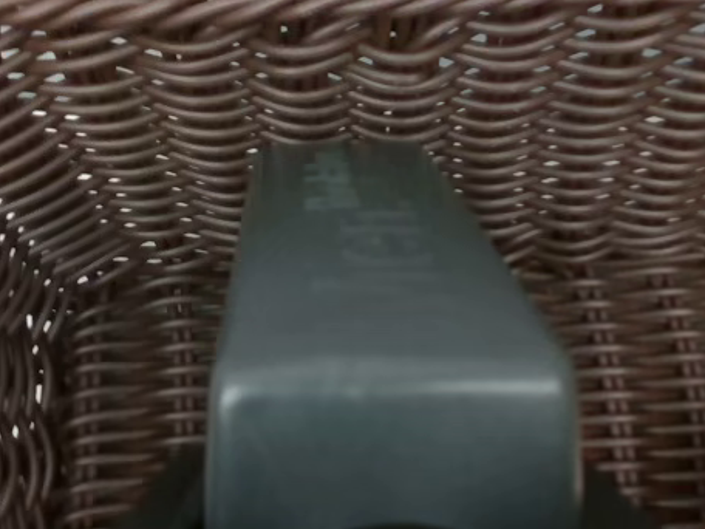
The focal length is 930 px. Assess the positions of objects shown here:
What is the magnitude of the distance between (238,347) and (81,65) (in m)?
0.113

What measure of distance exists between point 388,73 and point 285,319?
0.105 metres

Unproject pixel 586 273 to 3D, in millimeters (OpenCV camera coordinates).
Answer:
(60, 2, 240)

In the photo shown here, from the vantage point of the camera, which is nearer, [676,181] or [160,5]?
[160,5]

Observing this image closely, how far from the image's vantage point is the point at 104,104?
0.195 m

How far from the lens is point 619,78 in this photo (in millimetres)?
193

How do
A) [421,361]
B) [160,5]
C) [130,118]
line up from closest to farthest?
[421,361], [160,5], [130,118]

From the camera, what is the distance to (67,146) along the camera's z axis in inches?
7.98

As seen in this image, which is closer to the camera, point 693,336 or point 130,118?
point 130,118

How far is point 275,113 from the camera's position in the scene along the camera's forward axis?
0.198 metres

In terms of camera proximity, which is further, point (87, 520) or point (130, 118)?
point (87, 520)

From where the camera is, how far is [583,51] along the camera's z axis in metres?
0.186

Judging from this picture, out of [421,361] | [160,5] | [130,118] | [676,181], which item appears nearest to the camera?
[421,361]

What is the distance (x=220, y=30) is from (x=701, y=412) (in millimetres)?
148

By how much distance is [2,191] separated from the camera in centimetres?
20.2

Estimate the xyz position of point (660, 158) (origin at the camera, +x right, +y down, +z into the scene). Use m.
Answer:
(0.071, -0.024, 0.216)

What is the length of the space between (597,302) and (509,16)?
88 millimetres

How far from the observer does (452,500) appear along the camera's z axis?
8.7 centimetres

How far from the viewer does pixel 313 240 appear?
11.9 cm

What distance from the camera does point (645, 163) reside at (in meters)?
0.216

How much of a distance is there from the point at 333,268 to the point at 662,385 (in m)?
0.152

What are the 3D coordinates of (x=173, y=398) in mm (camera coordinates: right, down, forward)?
(-44, 33, 235)
